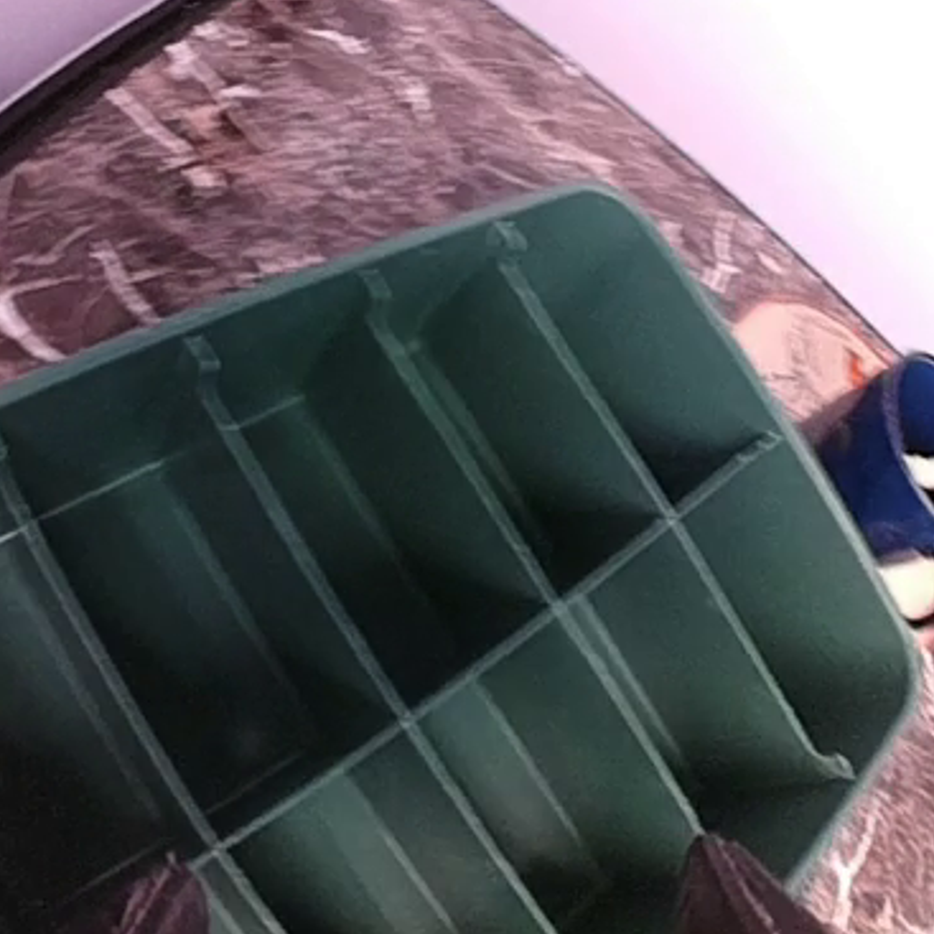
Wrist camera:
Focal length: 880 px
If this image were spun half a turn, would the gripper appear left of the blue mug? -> no
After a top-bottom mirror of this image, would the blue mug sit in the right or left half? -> right
